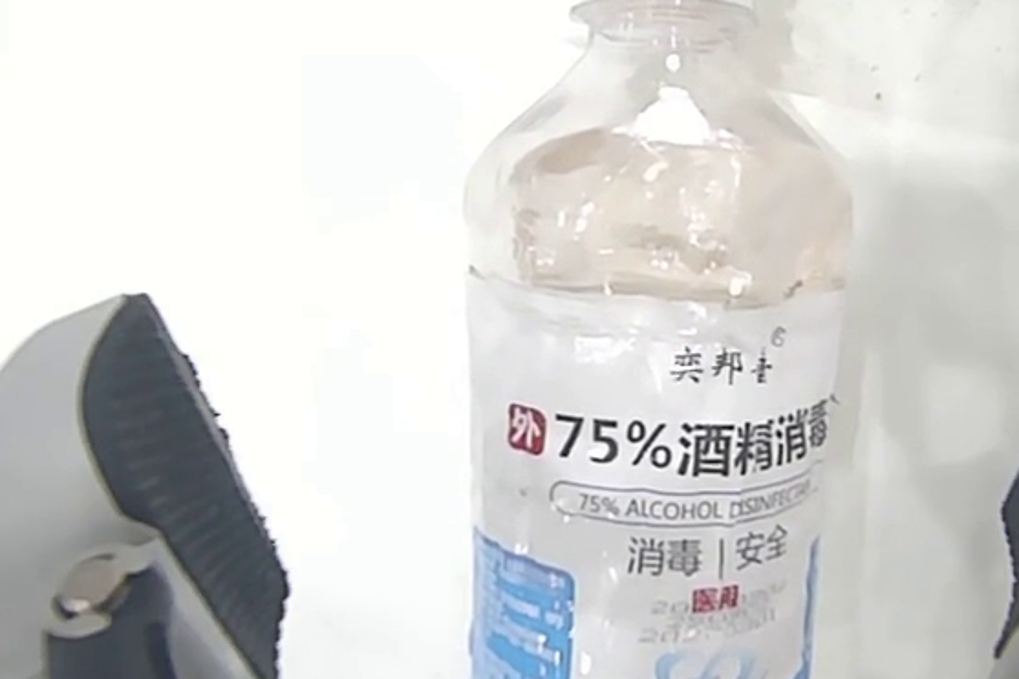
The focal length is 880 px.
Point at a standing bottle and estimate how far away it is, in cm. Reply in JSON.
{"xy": [655, 451], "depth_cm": 13.0}
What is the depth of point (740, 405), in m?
0.13
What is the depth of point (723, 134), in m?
0.13
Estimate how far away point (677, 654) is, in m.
0.14
